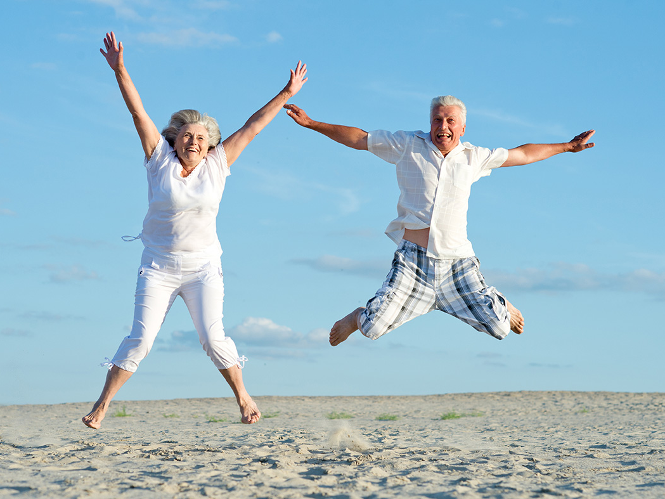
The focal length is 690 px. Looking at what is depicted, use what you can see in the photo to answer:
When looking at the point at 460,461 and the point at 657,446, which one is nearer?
the point at 460,461

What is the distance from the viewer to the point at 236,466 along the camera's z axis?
244 inches

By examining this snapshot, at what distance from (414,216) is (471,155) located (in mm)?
913

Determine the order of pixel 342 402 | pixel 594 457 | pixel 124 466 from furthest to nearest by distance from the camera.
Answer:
pixel 342 402, pixel 594 457, pixel 124 466

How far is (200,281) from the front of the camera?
6.16m

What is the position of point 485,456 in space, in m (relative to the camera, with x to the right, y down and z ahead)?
(1.69, 2.28, 7.53)

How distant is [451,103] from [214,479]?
4188 millimetres

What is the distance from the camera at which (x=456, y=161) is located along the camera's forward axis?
6.87m

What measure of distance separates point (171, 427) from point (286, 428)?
2626 mm

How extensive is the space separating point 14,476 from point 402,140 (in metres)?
4.70

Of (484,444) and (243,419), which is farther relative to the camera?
(484,444)

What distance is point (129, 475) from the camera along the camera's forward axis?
5.77 metres

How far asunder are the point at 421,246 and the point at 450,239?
0.30m

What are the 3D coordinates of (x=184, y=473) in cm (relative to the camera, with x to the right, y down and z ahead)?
(-127, 192, 588)

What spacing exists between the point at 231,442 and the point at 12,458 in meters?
3.28

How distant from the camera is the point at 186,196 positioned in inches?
237

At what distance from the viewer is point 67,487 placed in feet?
17.5

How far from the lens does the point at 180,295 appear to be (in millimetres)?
6365

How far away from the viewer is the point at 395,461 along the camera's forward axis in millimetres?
6617

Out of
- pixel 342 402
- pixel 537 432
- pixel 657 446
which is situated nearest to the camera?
pixel 657 446

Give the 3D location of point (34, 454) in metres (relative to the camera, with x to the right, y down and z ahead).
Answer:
(-3.02, 2.08, 6.95)

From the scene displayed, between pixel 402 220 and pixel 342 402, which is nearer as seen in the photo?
pixel 402 220

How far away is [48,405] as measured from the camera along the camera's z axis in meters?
23.4
